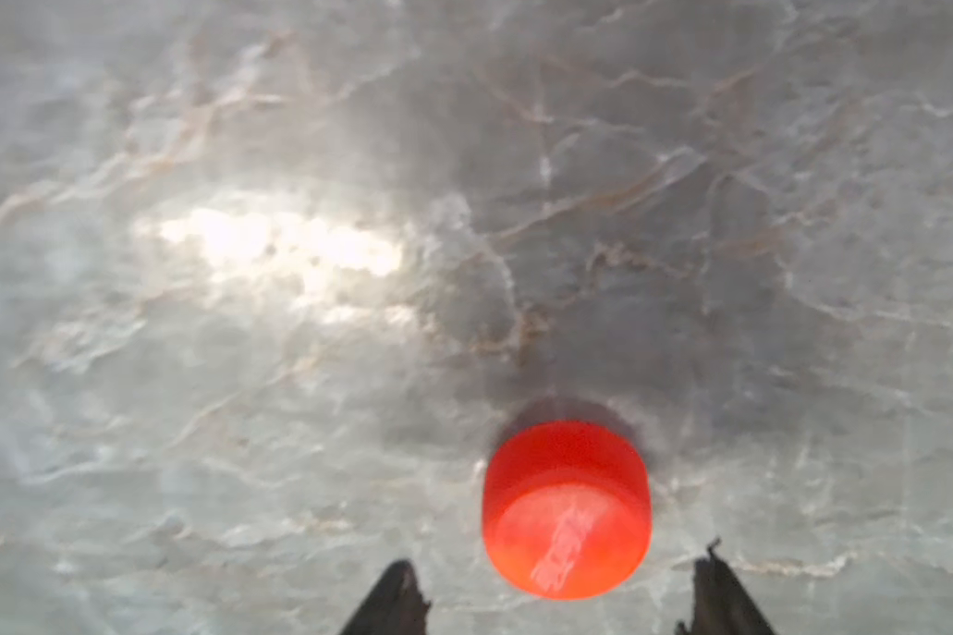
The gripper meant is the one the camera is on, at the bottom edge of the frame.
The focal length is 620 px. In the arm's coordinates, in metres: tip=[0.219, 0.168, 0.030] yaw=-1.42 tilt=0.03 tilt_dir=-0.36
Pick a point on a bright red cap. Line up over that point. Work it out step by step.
Bright red cap: pixel (566, 510)
Going straight down, the gripper lands at: (555, 555)
Error right in the picture ≈ 0.002 m
Error up in the picture ≈ 0.008 m
Picture right, in the arm's axes = (cos(yaw), sin(yaw)) = (cos(-1.42), sin(-1.42)) = (0.150, -0.989)
Picture up, in the arm's axes = (-sin(yaw), cos(yaw)) = (0.989, 0.150)
Move = error right · picture right + error up · picture up = 0.002 · (0.150, -0.989) + 0.008 · (0.989, 0.150) = (0.008, -0.001) m
Target = tip + move = (0.219, 0.168) + (0.008, -0.001) = (0.227, 0.167) m
Length of the move = √(0.008² + (-0.001)²) = 0.008 m
Lined up before the move (within 0.02 m)? 0.008 < 0.02, so yes
